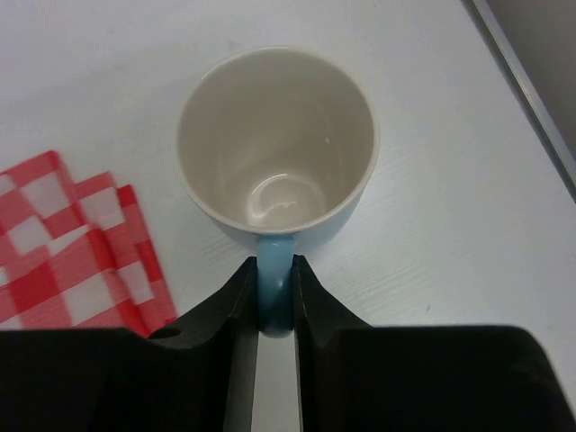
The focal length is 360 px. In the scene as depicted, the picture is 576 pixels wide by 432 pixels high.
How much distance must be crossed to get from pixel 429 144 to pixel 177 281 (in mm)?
214

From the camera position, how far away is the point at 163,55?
274mm

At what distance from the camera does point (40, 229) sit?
0.810ft

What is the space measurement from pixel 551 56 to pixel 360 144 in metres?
0.241

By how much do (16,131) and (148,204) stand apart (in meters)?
0.115

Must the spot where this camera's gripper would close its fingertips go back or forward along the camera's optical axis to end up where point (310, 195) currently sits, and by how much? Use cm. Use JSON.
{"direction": "forward", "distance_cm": 7.4}

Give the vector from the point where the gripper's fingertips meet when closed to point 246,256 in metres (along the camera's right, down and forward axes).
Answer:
(-0.026, 0.008, 0.107)

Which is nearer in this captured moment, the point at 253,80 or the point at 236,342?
the point at 236,342

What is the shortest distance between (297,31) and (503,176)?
197 mm

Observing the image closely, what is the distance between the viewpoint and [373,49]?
282 millimetres

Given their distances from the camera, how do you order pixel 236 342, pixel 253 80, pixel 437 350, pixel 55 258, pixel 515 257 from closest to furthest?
pixel 437 350, pixel 236 342, pixel 253 80, pixel 55 258, pixel 515 257

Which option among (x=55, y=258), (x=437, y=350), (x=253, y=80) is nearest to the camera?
(x=437, y=350)

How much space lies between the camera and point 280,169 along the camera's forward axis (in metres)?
0.220

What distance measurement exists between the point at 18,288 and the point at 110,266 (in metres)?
0.066

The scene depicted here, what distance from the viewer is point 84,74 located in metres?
0.270

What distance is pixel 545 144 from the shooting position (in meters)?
0.278

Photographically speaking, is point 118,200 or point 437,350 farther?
point 118,200

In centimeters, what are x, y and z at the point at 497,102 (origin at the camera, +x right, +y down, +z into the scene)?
(16.5, -9.3, 28.0)

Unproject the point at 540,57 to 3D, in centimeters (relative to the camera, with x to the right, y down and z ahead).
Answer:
(20.6, -13.3, 29.0)

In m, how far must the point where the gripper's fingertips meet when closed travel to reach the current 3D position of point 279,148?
0.081

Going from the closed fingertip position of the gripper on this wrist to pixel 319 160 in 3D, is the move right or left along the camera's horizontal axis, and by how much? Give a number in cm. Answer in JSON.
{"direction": "right", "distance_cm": 2.2}

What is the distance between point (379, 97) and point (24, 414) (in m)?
0.286

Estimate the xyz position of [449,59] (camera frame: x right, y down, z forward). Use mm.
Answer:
(129, -128, 284)

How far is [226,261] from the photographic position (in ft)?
0.838

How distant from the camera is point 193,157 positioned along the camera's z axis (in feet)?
0.520

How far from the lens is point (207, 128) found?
0.165 meters

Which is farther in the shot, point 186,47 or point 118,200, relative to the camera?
point 186,47
